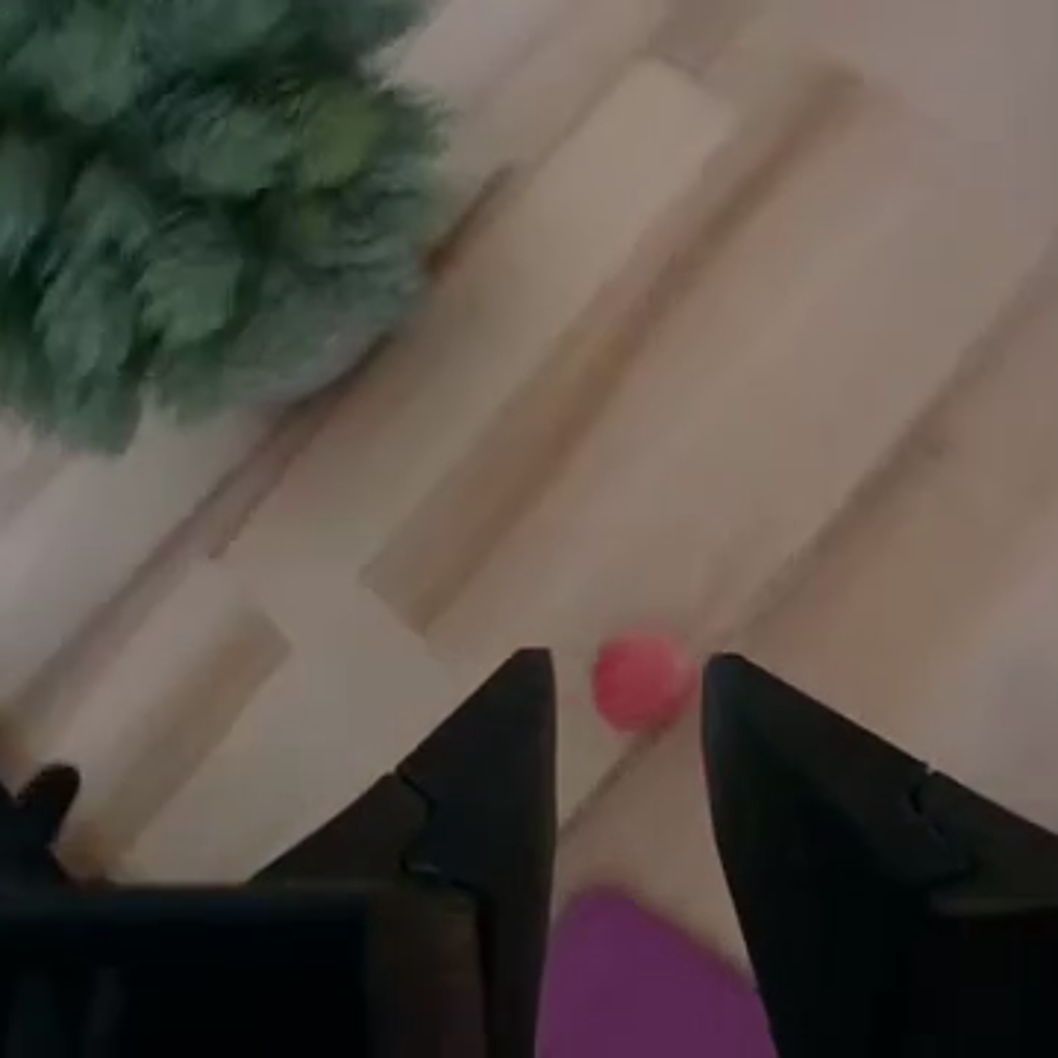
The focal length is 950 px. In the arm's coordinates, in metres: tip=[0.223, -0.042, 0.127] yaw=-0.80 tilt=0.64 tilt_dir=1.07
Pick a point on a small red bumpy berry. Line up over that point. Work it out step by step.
Small red bumpy berry: at (642, 665)
Going straight down, the gripper lands at: (704, 751)
Gap right in the image ≈ -0.014 m
Gap up in the image ≈ 0.022 m
Image right, in the arm's axes = (cos(yaw), sin(yaw)) = (cos(-0.80), sin(-0.80)) = (0.697, -0.717)
Image up, in the arm's axes = (-sin(yaw), cos(yaw)) = (0.717, 0.697)
Move = gap right × image right + gap up × image up = -0.014 × (0.697, -0.717) + 0.022 × (0.717, 0.697) = (0.006, 0.025) m
New position = tip + move = (0.223, -0.042) + (0.006, 0.025) = (0.229, -0.017) m
Distance to move = √(0.006² + 0.025²) = 0.026 m
Lined up before moving (within 0.02 m)? 0.026 ≥ 0.02, so no
